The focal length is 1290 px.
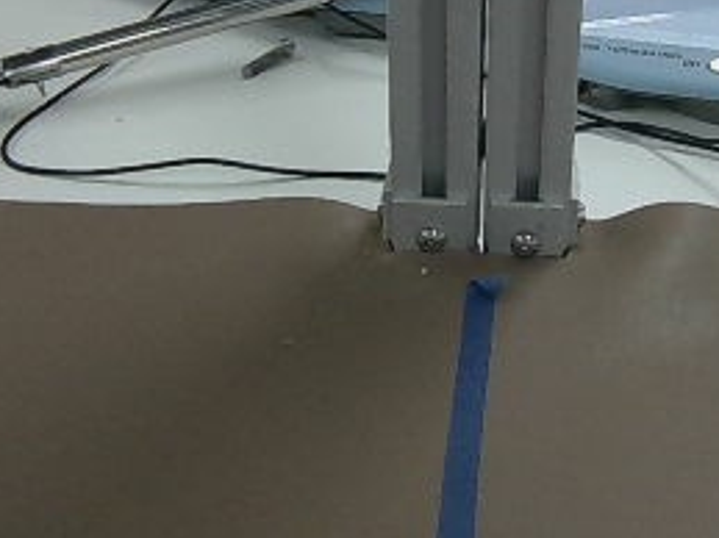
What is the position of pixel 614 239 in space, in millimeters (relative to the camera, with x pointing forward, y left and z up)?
(460, -92, 10)

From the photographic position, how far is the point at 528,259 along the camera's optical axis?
1.486 ft

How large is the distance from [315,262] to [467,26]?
0.344 ft

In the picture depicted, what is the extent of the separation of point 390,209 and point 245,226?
60 mm

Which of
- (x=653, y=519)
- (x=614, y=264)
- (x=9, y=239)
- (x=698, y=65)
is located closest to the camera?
(x=653, y=519)

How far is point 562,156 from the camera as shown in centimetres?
43.0

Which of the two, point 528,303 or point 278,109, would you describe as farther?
point 278,109

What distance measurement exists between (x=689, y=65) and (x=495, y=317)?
1.186 ft

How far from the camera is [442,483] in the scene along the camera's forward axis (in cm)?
37.5

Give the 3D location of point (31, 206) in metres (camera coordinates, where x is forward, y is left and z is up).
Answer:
(0.500, 0.121, 0.024)

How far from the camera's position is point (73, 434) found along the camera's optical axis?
401 mm

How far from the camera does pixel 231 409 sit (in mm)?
405

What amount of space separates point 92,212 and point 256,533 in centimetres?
17.4

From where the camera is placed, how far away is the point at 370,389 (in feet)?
1.340

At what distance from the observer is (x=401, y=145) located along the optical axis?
436 millimetres

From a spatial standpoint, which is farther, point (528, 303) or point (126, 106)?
point (126, 106)

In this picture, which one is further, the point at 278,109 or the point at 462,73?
the point at 278,109

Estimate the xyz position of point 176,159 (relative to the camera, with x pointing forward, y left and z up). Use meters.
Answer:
(0.735, 0.101, 0.062)

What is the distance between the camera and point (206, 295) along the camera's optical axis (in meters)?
0.451

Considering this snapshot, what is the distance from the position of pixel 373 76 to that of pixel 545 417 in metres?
0.442

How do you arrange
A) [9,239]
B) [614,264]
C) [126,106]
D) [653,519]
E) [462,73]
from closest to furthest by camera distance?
[653,519]
[462,73]
[614,264]
[9,239]
[126,106]

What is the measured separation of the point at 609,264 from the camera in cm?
44.9

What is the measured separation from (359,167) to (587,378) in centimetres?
33.4
